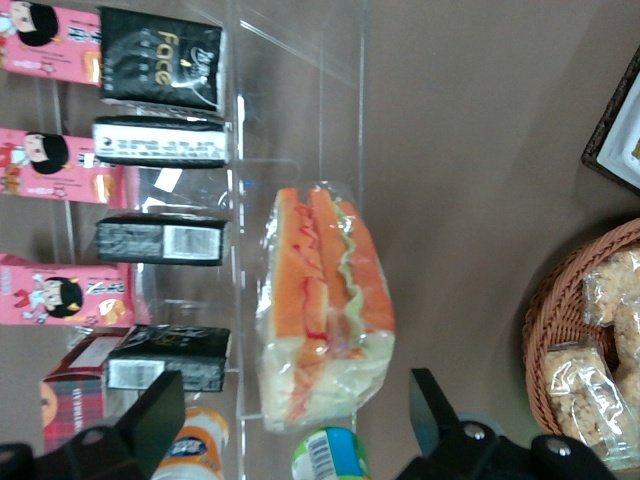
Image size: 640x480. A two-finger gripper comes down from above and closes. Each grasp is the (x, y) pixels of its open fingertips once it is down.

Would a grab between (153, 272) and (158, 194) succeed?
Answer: Yes

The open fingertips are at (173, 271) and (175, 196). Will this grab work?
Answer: Yes

